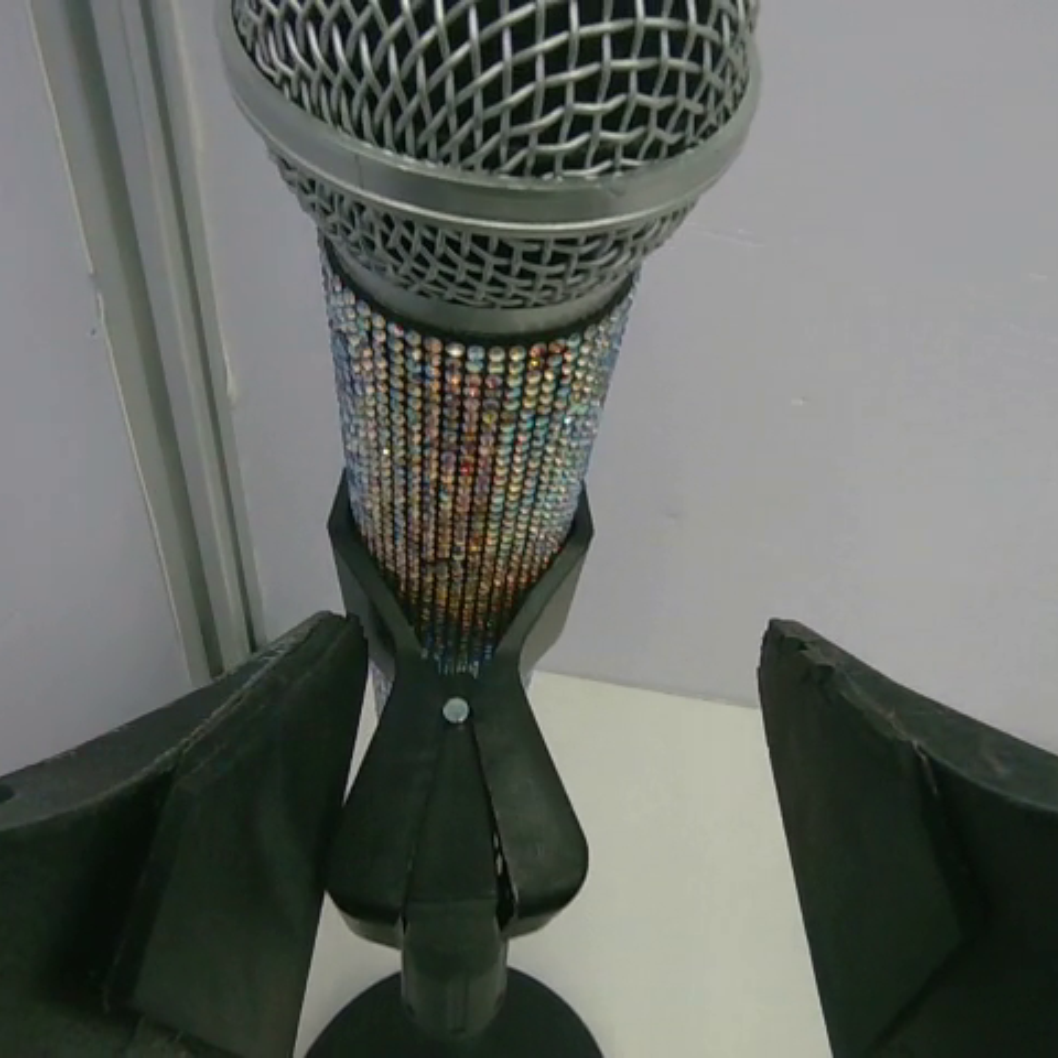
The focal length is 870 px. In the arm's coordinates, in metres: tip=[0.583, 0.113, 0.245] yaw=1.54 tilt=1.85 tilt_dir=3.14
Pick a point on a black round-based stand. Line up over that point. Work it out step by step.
Black round-based stand: at (532, 1026)
Where the gripper would land: (562, 639)
Gap right in the picture ~ 0.007 m (as if seen from straight overhead; perspective puts the point's pixel left of the landing spot)
Gap up in the picture ~ 0.034 m (as if seen from straight overhead; perspective puts the point's pixel below the landing spot)
Picture right, in the arm's axes = (cos(yaw), sin(yaw)) = (cos(1.54), sin(1.54)) = (0.031, 1.000)
Picture up, in the arm's axes = (-sin(yaw), cos(yaw)) = (-1.000, 0.031)
Move = gap right * picture right + gap up * picture up = 0.007 * (0.031, 1.000) + 0.034 * (-1.000, 0.031) = (-0.034, 0.008) m
New position = tip + move = (0.583, 0.113) + (-0.034, 0.008) = (0.549, 0.121) m
Length of the move = sqrt((-0.034)**2 + 0.008**2) = 0.035 m
Lined up before moving (within 0.02 m)? 0.035 >= 0.02, so no
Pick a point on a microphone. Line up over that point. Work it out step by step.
Microphone: at (488, 159)
Where the gripper would land: (562, 639)
Gap right in the picture ~ -0.013 m
Gap up in the picture ~ -0.036 m (as if seen from straight overhead; perspective puts the point's pixel above the landing spot)
Picture right, in the arm's axes = (cos(yaw), sin(yaw)) = (cos(1.54), sin(1.54)) = (0.031, 1.000)
Picture up, in the arm's axes = (-sin(yaw), cos(yaw)) = (-1.000, 0.031)
Move = gap right * picture right + gap up * picture up = -0.013 * (0.031, 1.000) + (-0.036) * (-1.000, 0.031) = (0.036, -0.014) m
New position = tip + move = (0.583, 0.113) + (0.036, -0.014) = (0.619, 0.099) m
Length of the move = sqrt(0.036**2 + (-0.014)**2) = 0.039 m
Lined up before moving (within 0.02 m)? 0.039 >= 0.02, so no
